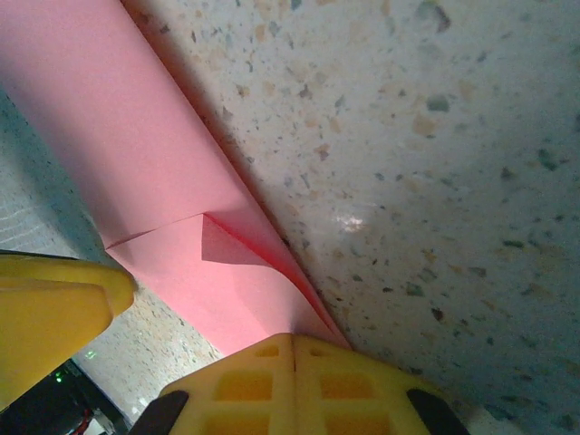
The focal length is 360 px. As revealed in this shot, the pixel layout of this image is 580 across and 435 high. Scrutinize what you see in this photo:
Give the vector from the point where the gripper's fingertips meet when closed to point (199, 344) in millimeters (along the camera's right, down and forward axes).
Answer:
(-37, 13, 44)

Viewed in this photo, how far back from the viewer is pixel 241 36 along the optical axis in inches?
2.47

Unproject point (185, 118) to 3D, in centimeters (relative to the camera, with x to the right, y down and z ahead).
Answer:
(-2.4, -2.3, 8.0)

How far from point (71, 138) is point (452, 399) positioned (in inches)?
5.54

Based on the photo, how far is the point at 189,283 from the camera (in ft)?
0.376

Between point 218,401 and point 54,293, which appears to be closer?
point 218,401

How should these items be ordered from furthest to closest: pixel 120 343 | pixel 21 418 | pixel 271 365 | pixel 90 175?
1. pixel 21 418
2. pixel 120 343
3. pixel 90 175
4. pixel 271 365

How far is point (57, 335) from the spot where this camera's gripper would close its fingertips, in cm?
7.4

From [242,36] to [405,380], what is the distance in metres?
0.070

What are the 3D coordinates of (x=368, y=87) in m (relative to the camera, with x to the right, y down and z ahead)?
(0.011, -0.020, 0.052)

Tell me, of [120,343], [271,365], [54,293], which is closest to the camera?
[271,365]

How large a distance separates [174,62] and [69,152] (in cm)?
8.2

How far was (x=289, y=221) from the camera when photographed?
0.247 feet

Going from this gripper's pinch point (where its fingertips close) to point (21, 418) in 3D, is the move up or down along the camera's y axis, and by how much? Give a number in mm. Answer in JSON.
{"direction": "down", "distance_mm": 162}

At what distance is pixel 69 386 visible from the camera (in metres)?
0.377

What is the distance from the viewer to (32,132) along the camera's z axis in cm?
15.5

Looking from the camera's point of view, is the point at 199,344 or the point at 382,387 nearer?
the point at 382,387

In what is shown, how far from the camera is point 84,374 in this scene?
378 millimetres

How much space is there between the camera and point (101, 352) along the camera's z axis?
26.9 cm

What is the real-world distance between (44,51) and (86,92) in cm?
2.4

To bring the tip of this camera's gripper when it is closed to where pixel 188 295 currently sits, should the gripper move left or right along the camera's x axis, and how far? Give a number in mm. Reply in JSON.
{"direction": "left", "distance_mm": 36}

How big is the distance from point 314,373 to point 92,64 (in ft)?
0.322

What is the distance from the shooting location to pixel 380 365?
2.85 inches

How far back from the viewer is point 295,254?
0.078 meters

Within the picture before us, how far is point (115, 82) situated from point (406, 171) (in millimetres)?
81

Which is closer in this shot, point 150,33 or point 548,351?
point 548,351

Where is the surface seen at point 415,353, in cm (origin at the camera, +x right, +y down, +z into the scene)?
(2.4, 2.6, 6.9)
